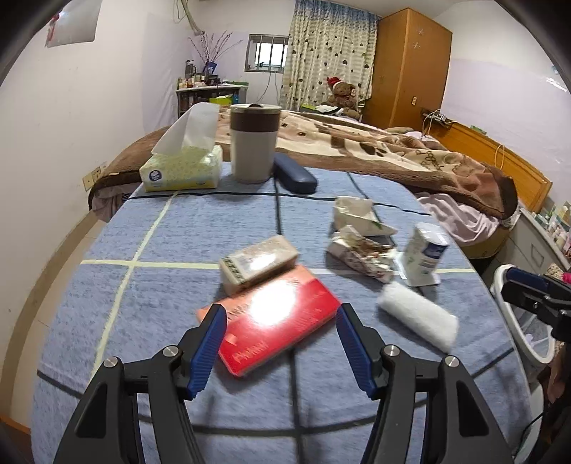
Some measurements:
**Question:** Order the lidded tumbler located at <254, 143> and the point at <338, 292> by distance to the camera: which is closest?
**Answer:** The point at <338, 292>.

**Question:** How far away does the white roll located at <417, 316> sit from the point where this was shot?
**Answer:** 0.177 metres.

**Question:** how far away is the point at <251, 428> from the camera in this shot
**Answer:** 0.113 metres.

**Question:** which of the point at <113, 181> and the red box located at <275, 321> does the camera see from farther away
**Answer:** The point at <113, 181>.

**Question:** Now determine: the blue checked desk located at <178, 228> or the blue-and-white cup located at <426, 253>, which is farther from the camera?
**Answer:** The blue checked desk.

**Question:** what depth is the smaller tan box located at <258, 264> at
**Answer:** 0.189 metres.

